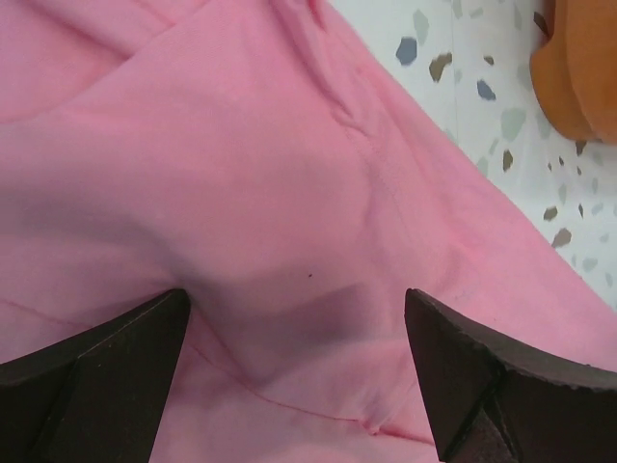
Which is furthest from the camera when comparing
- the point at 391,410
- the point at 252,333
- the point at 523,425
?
the point at 391,410

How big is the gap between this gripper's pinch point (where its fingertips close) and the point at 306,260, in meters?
0.016

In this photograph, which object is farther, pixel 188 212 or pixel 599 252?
pixel 599 252

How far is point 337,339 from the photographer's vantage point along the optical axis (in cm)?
16.2

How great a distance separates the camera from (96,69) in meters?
0.130

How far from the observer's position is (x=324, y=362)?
16.0 centimetres

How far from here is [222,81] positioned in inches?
5.58

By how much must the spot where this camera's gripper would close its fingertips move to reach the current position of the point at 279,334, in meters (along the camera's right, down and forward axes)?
(-0.006, 0.016, 0.005)

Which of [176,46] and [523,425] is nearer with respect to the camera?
[523,425]

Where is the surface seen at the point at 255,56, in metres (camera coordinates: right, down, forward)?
(-0.023, -0.071, 0.149)

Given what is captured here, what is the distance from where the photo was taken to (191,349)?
0.144 metres

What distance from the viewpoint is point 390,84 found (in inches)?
6.82

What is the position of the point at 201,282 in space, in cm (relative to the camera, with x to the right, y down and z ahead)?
(-4.2, 1.8, 13.9)

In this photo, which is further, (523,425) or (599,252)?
(599,252)

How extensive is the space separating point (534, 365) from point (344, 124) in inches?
4.73

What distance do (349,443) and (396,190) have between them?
0.383 feet

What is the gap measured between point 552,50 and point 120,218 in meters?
0.238

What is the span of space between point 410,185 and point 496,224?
66mm

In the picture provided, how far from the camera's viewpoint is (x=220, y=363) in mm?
148

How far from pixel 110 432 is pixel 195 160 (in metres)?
0.088

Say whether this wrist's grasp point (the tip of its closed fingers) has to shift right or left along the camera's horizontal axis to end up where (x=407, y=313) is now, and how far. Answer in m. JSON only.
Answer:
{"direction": "right", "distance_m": 0.044}

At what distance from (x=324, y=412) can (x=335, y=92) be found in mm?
137

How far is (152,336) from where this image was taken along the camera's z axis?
11.5 centimetres

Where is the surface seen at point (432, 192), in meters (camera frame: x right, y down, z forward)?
(0.059, -0.021, 0.189)

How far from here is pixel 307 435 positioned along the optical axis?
15.9 centimetres

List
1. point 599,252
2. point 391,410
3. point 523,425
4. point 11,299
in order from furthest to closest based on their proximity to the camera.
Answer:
point 599,252 → point 391,410 → point 11,299 → point 523,425

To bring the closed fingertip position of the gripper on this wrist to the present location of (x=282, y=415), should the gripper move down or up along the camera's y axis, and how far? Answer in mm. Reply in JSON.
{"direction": "down", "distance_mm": 51}
